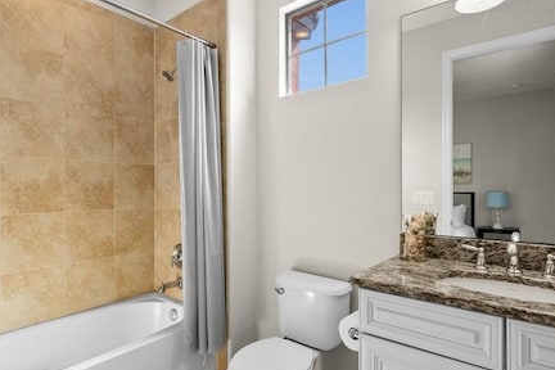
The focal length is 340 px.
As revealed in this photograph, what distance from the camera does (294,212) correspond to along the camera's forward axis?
208 cm

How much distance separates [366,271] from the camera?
130 cm

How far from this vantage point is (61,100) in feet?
6.69

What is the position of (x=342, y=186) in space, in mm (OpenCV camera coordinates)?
(340, 11, 1882)

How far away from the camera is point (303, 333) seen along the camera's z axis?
1.80 m

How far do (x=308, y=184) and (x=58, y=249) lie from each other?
1611 millimetres

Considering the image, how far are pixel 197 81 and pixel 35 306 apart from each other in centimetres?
166

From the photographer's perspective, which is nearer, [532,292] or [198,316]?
[532,292]

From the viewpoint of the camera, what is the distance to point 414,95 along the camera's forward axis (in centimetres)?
166

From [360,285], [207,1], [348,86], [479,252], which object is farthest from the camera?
[207,1]

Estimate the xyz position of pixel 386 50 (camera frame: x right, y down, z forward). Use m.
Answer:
(0.52, -0.66, 1.74)

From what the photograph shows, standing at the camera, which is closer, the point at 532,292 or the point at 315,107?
the point at 532,292

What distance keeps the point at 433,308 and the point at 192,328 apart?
54.3 inches

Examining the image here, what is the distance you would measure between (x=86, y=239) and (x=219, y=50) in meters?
1.51

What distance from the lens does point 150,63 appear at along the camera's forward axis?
257 cm

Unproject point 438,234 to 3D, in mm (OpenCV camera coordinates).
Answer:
(697, 218, 1568)

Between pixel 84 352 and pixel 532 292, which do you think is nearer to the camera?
pixel 532 292

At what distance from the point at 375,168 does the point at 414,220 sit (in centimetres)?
34

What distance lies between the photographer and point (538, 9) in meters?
1.39

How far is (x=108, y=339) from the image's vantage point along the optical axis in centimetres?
217

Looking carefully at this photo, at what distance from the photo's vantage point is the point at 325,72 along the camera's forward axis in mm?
2061

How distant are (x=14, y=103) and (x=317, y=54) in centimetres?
180

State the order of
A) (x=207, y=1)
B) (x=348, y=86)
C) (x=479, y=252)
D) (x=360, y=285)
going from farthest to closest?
(x=207, y=1), (x=348, y=86), (x=479, y=252), (x=360, y=285)
